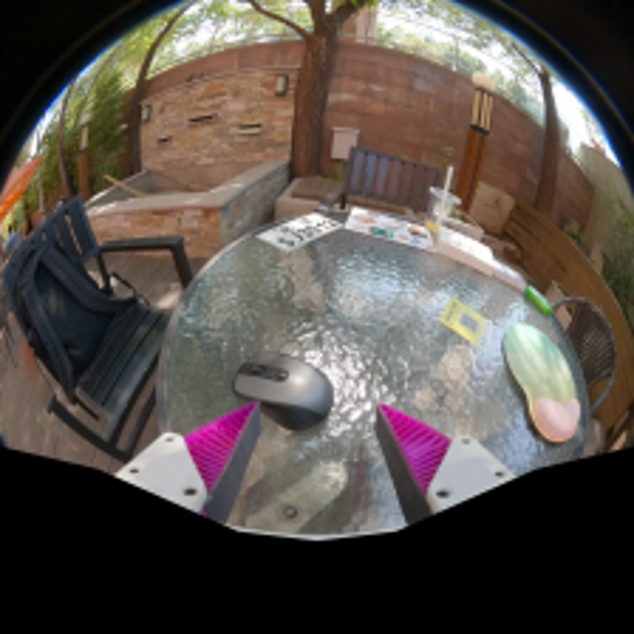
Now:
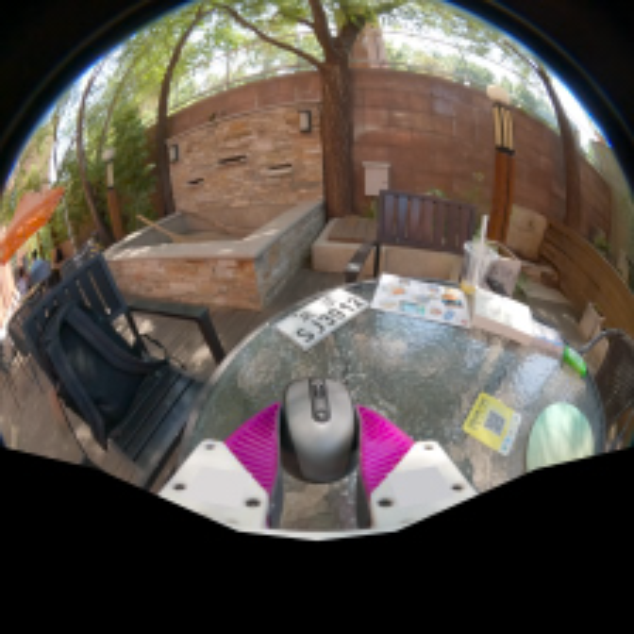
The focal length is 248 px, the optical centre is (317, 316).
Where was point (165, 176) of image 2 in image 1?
[135, 136]
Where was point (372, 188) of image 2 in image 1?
[339, 151]
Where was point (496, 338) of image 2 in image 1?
[460, 265]
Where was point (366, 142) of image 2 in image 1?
[339, 109]
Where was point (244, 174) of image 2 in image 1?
[214, 132]
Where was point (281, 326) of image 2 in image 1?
[262, 236]
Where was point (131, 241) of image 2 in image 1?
[97, 201]
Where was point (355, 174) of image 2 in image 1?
[323, 137]
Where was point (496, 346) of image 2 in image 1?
[461, 271]
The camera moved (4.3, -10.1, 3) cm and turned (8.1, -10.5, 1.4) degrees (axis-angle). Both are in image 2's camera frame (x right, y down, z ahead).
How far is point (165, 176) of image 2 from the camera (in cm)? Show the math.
Same point in image 1: (135, 136)
Lens distortion: too large to triangulate
Depth by eye ~ 310.0 cm
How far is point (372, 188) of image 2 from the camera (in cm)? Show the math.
Same point in image 1: (339, 151)
Lens distortion: too large to triangulate
Depth by eye ~ 277.2 cm
